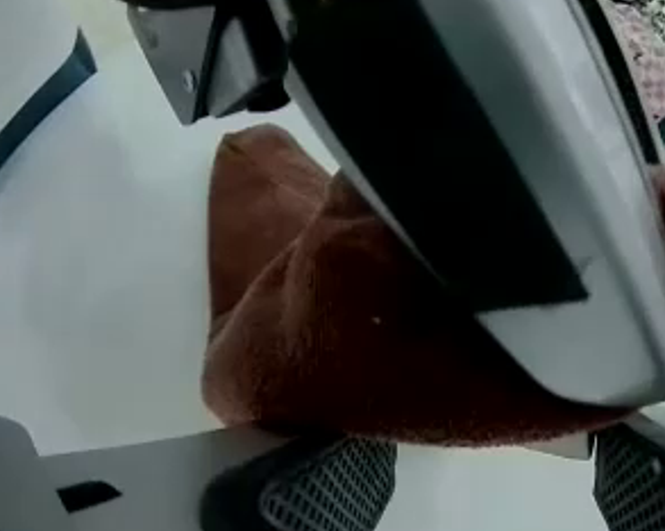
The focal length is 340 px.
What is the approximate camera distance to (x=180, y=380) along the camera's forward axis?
0.179m

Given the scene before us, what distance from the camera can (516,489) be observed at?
0.530 feet

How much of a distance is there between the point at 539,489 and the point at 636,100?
21.4cm

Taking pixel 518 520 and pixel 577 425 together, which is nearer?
pixel 577 425

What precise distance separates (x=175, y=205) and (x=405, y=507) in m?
0.211

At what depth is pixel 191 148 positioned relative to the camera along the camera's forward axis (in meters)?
0.243

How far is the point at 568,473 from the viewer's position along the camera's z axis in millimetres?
165

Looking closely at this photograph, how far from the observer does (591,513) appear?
0.496 feet

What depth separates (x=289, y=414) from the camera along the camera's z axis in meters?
0.084

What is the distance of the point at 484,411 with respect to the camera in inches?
2.38

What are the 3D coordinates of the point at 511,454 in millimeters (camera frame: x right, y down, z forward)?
(95, 117, 172)

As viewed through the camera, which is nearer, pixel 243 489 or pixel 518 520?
pixel 243 489

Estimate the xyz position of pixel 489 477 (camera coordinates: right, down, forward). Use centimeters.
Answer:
(7.7, 12.3, 16.5)

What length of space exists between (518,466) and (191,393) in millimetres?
181

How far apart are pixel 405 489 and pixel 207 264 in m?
0.161

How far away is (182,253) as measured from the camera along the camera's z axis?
0.209 m
